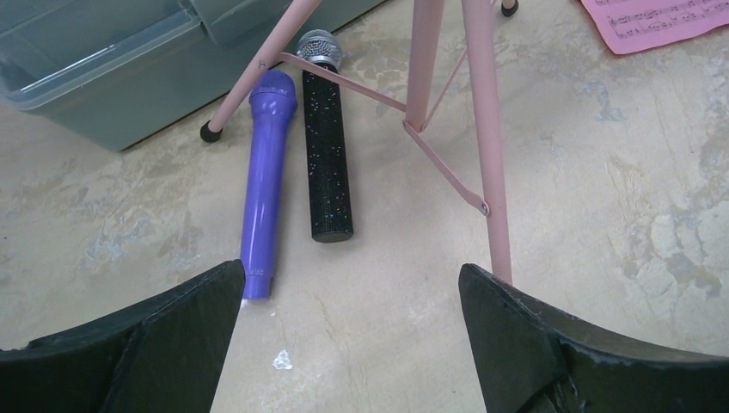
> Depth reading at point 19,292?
35.9 cm
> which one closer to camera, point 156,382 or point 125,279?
point 156,382
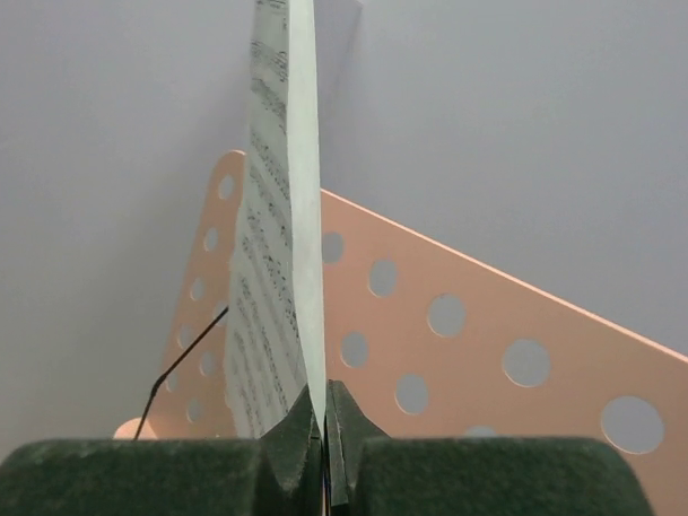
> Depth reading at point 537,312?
20.3 cm
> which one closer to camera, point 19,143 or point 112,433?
point 19,143
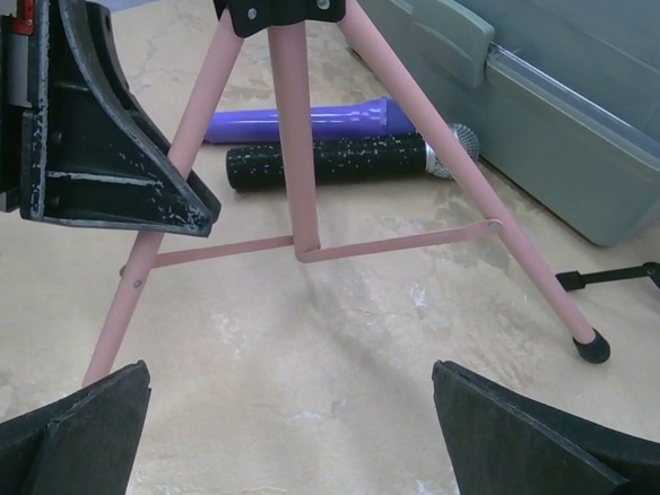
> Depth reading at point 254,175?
45.8 cm
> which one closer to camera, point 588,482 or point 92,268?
point 588,482
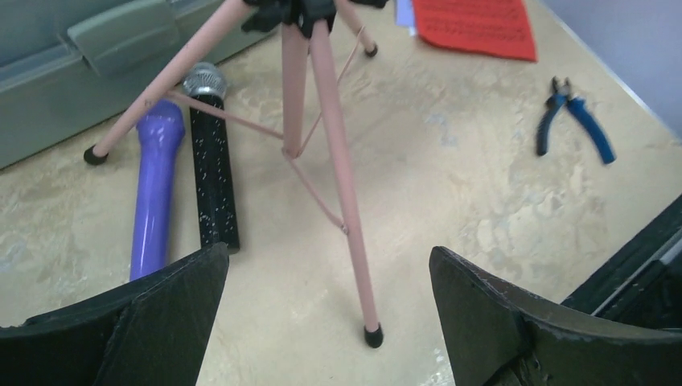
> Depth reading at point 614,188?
49.6 cm
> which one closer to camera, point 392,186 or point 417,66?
point 392,186
